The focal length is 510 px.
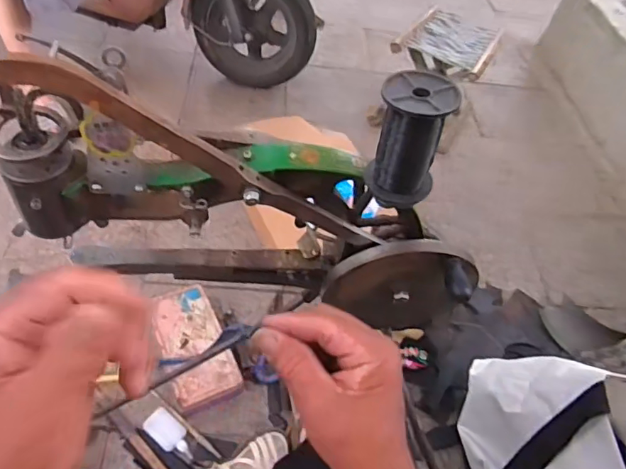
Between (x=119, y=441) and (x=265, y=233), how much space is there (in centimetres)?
50.2

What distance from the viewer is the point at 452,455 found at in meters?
0.859

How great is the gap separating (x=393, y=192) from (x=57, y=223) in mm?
286

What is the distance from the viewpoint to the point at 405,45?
125.4 centimetres

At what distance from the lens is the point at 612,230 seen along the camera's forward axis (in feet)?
3.492

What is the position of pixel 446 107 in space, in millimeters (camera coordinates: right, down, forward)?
(93, -90, 359)

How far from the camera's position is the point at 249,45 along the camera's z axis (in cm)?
134.4

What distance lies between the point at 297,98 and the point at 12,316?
1.253 meters

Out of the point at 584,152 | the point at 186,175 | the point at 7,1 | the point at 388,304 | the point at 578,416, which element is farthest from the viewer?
the point at 584,152

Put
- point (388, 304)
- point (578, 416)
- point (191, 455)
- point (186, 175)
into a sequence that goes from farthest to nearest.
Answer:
point (191, 455) > point (578, 416) > point (388, 304) > point (186, 175)

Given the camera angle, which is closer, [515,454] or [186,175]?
[186,175]

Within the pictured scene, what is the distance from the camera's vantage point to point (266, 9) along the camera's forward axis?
124.5 cm

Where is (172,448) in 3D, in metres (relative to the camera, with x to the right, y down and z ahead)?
(-0.228, 0.343, 0.815)

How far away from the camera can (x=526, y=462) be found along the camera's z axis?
707 mm

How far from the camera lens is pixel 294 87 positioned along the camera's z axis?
1.399m

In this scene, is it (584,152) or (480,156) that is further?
(584,152)

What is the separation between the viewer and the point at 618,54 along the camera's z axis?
4.420ft

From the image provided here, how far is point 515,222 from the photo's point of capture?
3.748 feet

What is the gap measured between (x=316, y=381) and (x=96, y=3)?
123.8 cm

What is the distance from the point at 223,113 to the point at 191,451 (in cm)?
85.0

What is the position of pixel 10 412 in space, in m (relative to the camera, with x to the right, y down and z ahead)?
(-0.120, 0.070, 0.195)

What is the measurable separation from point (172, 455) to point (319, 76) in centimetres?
101.5
